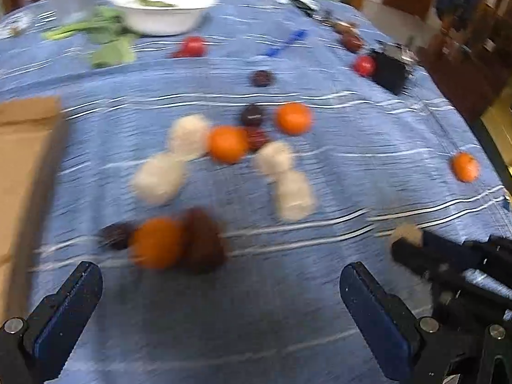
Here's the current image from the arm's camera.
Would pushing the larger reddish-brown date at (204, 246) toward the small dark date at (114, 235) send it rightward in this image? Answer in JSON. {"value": "no"}
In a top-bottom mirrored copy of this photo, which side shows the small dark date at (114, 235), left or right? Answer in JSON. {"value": "left"}
